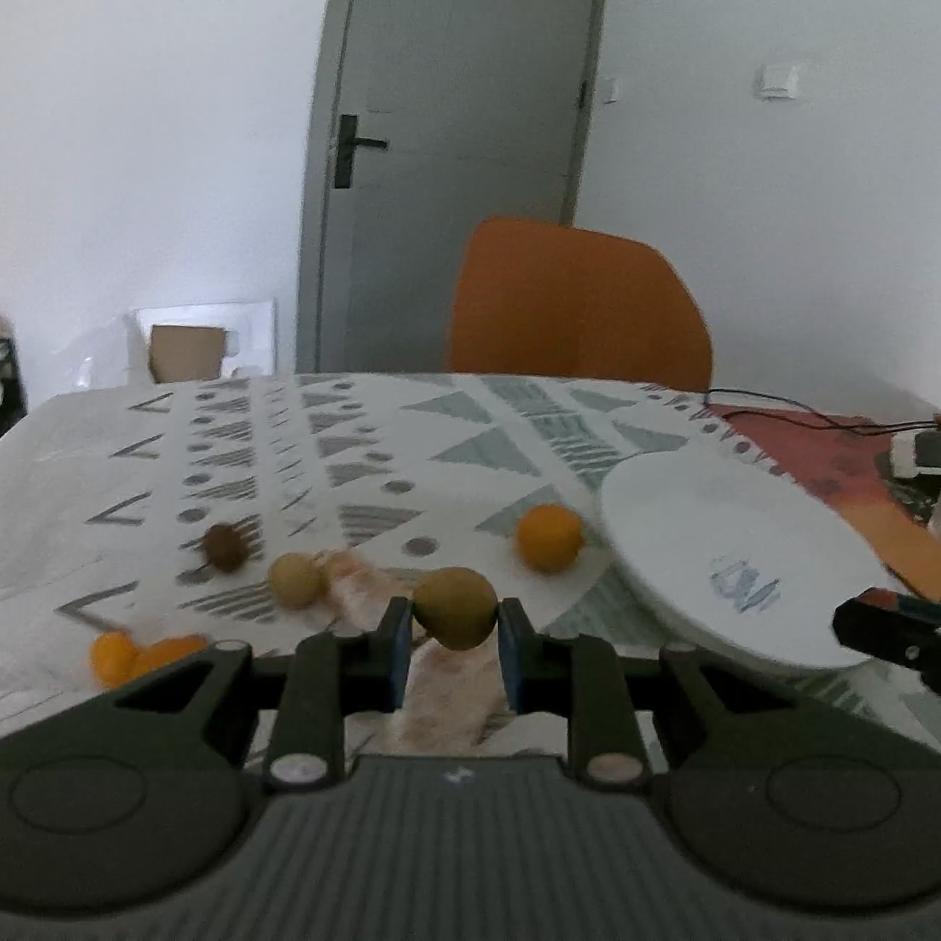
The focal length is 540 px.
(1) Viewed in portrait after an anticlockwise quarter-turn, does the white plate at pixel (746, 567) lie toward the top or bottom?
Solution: Top
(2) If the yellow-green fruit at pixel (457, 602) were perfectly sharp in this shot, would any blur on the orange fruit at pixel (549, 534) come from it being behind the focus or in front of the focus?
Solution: Behind the focus
